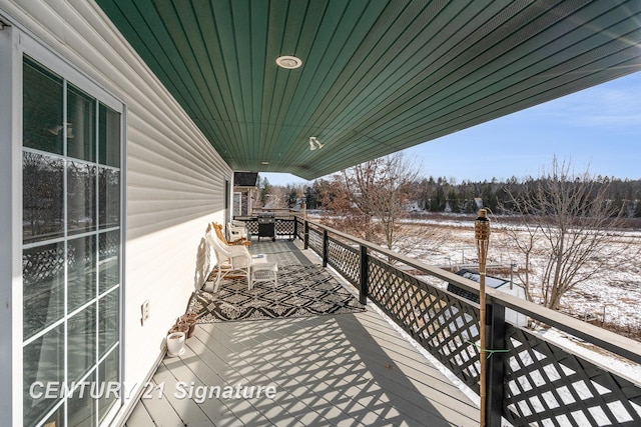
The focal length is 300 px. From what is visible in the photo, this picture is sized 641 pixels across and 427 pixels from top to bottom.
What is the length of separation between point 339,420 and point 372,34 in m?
2.59

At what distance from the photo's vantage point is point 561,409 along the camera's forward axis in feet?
5.19

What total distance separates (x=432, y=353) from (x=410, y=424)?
0.77 meters

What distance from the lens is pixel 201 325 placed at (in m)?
3.57

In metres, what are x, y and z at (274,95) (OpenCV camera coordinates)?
(-0.46, -1.20, 3.05)

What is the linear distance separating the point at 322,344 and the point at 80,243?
2.38 meters

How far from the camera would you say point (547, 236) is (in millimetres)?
8883

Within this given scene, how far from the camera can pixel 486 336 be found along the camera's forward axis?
195 cm

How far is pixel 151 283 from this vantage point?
8.36 ft

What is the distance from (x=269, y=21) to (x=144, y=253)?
1.94 meters

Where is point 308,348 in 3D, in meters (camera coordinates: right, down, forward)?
(-0.12, 1.38, 3.06)

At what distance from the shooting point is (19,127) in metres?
1.06

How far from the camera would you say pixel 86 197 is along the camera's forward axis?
155cm

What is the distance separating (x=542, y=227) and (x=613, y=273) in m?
4.38

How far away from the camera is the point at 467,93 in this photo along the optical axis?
2709 mm

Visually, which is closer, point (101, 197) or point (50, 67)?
point (50, 67)

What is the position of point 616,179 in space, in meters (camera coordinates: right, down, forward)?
(8.43, -0.97, 8.55)

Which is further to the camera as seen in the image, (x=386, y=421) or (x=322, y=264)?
(x=322, y=264)

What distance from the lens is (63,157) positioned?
1339mm

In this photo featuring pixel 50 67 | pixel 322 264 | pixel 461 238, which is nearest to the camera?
pixel 50 67

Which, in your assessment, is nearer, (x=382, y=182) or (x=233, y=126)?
(x=233, y=126)

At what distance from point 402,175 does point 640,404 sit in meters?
12.0

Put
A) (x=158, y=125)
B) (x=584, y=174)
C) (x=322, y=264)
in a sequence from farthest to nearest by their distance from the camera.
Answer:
(x=584, y=174)
(x=322, y=264)
(x=158, y=125)
